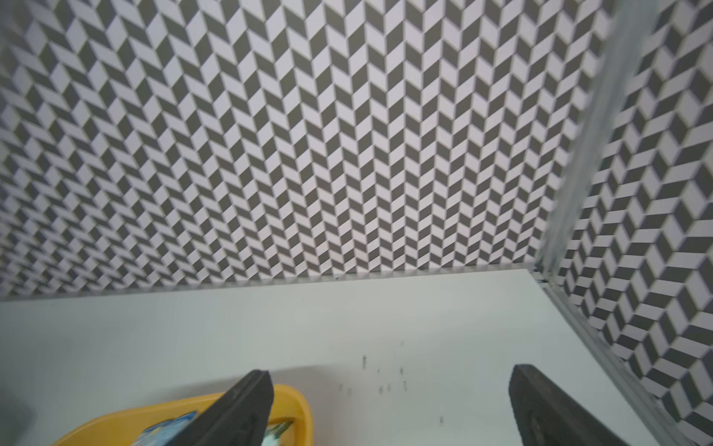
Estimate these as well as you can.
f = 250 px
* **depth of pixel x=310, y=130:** 36.3cm
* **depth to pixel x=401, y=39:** 31.5cm
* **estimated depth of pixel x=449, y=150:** 38.6cm
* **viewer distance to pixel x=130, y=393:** 32.0cm
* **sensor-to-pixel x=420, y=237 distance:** 45.8cm
